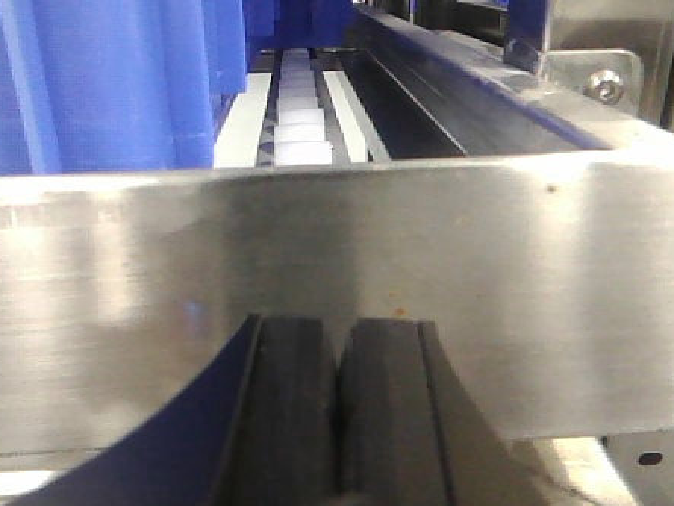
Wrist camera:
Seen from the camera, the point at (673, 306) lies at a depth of 18.8 centimeters.
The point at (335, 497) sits 7.7 centimeters from the camera.
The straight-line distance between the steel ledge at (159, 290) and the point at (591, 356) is 10.7 centimeters.
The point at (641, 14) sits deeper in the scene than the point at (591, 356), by 8.1 centimeters.
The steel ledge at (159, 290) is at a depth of 17.4 centimeters.
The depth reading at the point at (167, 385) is 18.1 centimeters.
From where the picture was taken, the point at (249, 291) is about 17.1 centimeters away.
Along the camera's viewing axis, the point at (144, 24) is 16.7 centimeters out.
